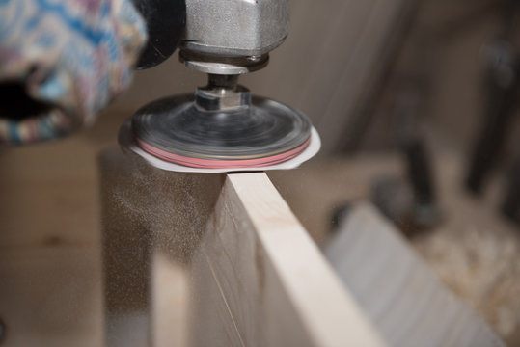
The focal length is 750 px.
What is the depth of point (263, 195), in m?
0.440
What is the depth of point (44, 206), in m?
0.579
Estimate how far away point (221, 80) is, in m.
0.494
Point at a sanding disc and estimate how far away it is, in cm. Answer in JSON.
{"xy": [221, 132], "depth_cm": 48.5}
